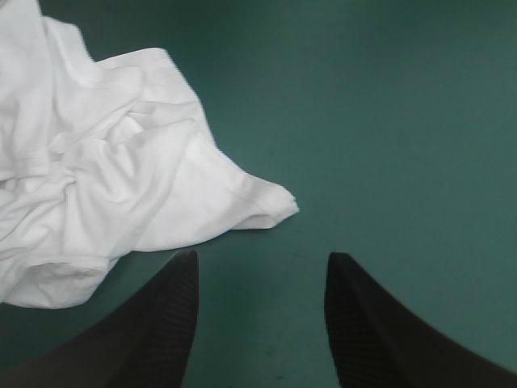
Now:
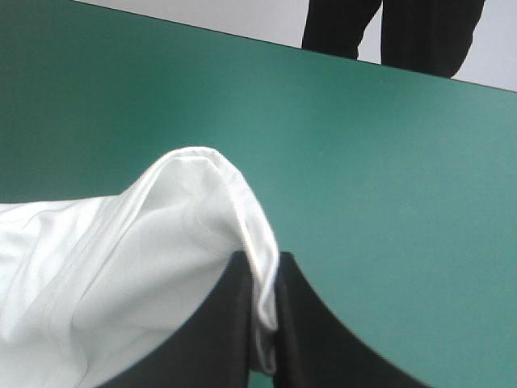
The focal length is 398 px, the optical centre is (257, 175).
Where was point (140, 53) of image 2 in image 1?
out of view
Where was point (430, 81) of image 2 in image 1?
out of view
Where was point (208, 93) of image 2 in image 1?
out of view
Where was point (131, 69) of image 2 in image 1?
out of view
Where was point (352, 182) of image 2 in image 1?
[472, 48]
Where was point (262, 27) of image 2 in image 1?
out of view
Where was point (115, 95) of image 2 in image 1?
out of view
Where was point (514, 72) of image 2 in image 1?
out of view
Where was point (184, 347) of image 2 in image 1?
on the gripper
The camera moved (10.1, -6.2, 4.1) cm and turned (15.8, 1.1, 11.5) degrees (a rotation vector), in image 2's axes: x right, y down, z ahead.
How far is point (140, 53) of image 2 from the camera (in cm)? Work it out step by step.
Match in image 1: out of view, so can't triangulate
Depth by eye ~ 49.4 cm
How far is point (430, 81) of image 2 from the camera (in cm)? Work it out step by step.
Match in image 1: out of view, so can't triangulate
Depth by eye ~ 47.9 cm
